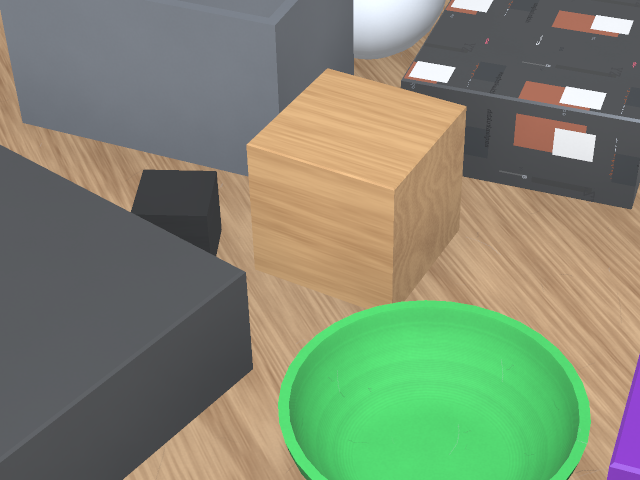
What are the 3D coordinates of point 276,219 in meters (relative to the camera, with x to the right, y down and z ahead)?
(-0.014, -0.007, 0.415)

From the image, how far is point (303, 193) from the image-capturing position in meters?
0.402

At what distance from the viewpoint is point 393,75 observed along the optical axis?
53.2cm

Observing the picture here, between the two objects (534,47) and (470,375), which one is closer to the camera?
(470,375)

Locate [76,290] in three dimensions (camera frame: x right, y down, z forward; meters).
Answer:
(-0.070, 0.014, 0.366)

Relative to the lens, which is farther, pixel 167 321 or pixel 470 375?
pixel 470 375

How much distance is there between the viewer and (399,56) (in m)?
0.544

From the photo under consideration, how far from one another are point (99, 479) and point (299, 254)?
0.345 feet

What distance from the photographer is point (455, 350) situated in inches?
15.05

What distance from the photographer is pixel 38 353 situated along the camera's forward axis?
345mm

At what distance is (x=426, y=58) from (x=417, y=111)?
0.060 metres

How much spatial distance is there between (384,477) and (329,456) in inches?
0.65

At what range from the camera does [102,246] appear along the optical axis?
38.1 cm

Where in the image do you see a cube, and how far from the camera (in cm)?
(356, 188), 38.9 cm

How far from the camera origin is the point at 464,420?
37.3 cm

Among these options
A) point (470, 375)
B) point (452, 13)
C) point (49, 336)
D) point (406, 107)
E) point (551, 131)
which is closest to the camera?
point (49, 336)

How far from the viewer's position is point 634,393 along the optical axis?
279 millimetres
